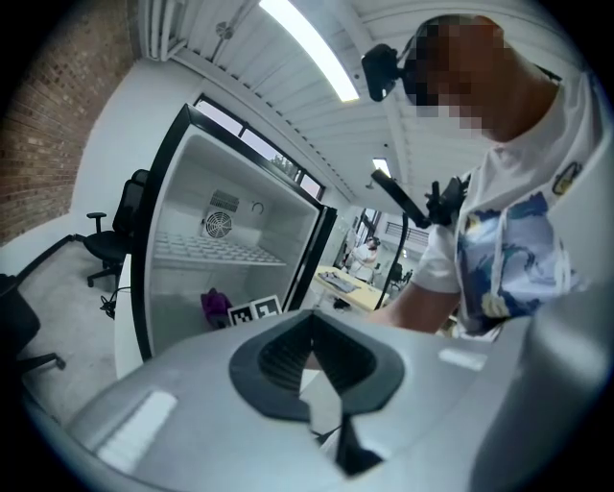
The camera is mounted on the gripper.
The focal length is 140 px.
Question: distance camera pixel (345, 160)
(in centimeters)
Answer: ~247 centimeters

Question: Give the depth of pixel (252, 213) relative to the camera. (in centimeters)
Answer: ~42 centimeters

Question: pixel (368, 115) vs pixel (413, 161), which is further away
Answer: pixel (413, 161)

